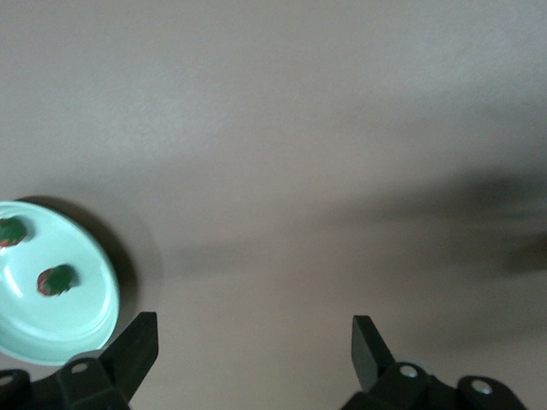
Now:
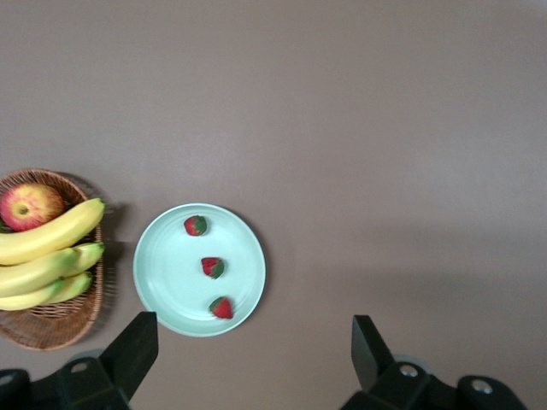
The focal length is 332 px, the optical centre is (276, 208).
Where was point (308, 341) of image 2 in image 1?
[207, 338]
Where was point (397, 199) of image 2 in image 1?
[266, 125]
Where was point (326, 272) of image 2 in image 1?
[201, 252]
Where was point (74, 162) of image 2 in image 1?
out of view
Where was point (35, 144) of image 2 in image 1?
out of view
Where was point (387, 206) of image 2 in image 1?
[254, 140]
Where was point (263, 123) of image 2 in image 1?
[38, 59]
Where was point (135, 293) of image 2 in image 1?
out of view
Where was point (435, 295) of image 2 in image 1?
[355, 250]
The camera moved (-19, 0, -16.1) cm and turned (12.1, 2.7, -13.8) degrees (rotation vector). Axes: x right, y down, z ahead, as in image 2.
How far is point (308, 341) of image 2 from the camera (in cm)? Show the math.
In image 1: (207, 338)
Lens distortion: small
With the camera's turn undone = (207, 338) rotated by (-12.1, -2.7, 13.8) degrees = (140, 403)
Parallax in x = 140 - 308 = -168 px
Pixels from centre = 140 - 276 = -136 px
Depth = (focal length * move right - pixels from centre * move ahead) / parallax = (332 * (-19) - (-136) * (-16.1)) / (-168) = (-6308 - 2189.6) / (-168) = -8497.6 / (-168) = 50.6 cm
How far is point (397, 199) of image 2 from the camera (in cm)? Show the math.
In image 1: (266, 125)
Lens distortion: small
With the camera's turn undone = (266, 125) rotated by (-12.1, -2.7, 13.8) degrees = (262, 194)
Parallax in x = 262 - 397 = -135 px
Pixels from centre = 262 - 276 = -14 px
Depth = (focal length * move right - pixels from centre * move ahead) / parallax = (332 * (-19) - (-14) * (-16.1)) / (-135) = (-6308 - 225.4) / (-135) = -6533.4 / (-135) = 48.4 cm
